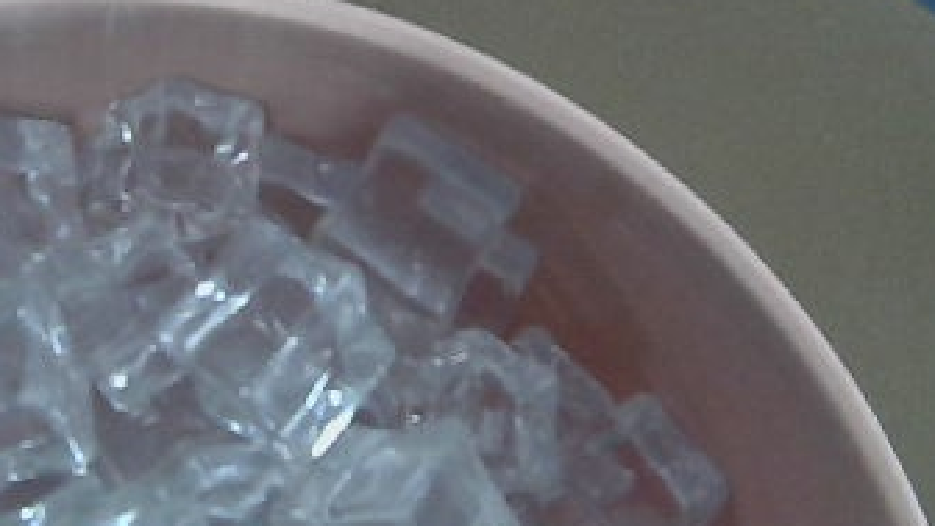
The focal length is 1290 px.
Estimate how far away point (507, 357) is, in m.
0.186
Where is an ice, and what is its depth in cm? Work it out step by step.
Location: (176, 148)
Endpoints: (90, 144), (258, 169)
Size in pixels = √((258 - 90)² + (169 - 144)²) = 170 px
Physical size ≈ 2.5 cm
Distance from the camera = focal length · physical size / size in pixels = 1290 · 2.5 / 170 = 19.0 cm
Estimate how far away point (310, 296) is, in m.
0.174
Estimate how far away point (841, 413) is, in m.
0.146
